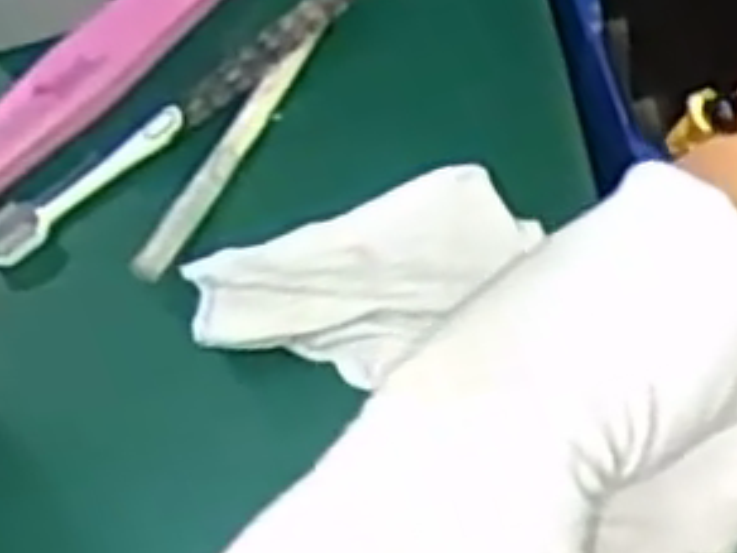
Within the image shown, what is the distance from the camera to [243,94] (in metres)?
0.614

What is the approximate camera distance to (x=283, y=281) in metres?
0.567

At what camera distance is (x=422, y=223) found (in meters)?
0.577

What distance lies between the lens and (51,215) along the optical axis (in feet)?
1.982

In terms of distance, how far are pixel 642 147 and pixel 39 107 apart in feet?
1.044

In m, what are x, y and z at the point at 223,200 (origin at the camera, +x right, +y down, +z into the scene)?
(-0.054, -0.028, 0.600)

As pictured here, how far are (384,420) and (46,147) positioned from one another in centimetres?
34.6

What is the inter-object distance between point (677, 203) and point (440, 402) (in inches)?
2.38

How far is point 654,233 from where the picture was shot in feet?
0.931

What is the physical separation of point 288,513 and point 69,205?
324 millimetres

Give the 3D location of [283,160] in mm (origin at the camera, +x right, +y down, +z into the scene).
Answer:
(-32, -45, 611)

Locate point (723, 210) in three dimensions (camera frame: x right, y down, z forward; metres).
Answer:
(0.065, -0.012, 0.277)

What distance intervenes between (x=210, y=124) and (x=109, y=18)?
0.200 ft

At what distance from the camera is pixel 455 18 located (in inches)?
24.90

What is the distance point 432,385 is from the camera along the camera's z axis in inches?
11.95

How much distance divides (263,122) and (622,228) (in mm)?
340

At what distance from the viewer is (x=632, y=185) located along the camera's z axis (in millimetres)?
292

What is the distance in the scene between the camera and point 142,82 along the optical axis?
2.033ft
